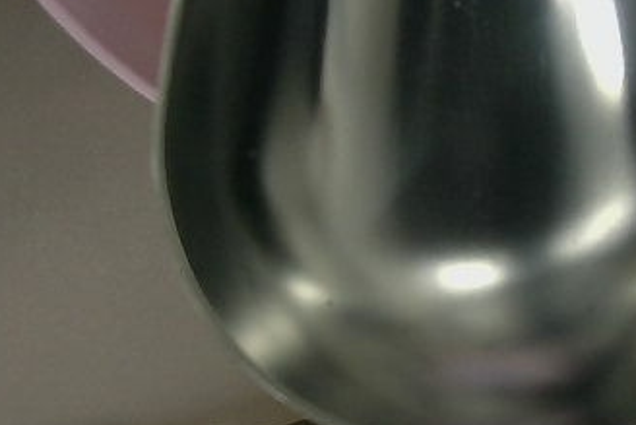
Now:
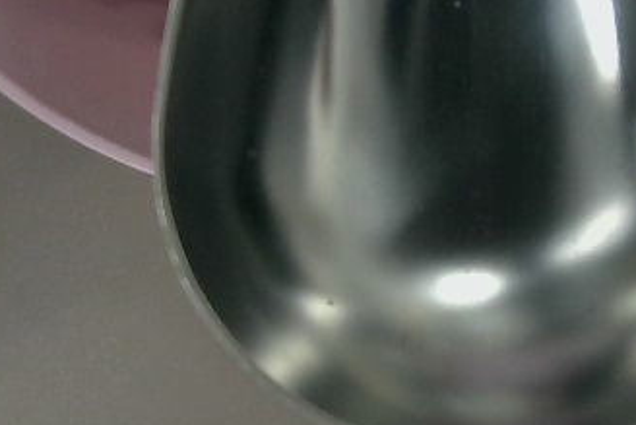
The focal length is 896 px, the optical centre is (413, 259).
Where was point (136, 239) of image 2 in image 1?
hidden
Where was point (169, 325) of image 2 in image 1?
hidden
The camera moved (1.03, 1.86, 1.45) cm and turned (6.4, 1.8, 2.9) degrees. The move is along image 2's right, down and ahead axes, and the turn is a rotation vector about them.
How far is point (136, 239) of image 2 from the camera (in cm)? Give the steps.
Match in image 1: hidden, so can't triangulate
Depth by eye ≈ 30.7 cm
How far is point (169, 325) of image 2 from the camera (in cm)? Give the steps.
Match in image 1: hidden, so can't triangulate
Depth by eye ≈ 32.0 cm
